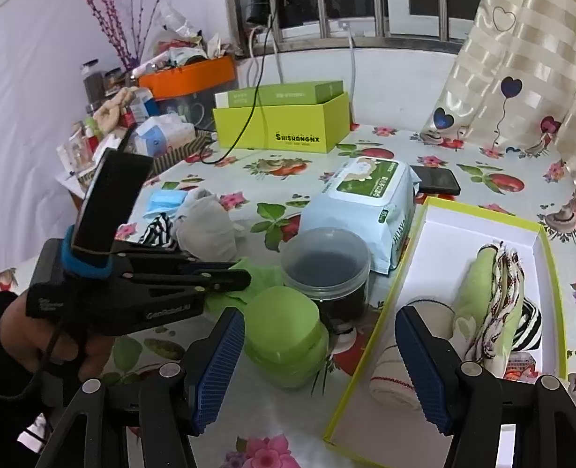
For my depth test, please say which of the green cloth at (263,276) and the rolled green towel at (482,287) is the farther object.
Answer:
green cloth
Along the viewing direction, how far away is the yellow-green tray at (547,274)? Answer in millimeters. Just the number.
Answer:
194
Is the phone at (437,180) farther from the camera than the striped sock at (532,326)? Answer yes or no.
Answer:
yes
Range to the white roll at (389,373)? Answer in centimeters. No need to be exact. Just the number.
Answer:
15
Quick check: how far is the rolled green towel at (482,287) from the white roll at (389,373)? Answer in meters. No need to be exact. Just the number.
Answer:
0.09
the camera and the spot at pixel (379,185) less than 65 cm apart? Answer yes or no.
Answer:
yes
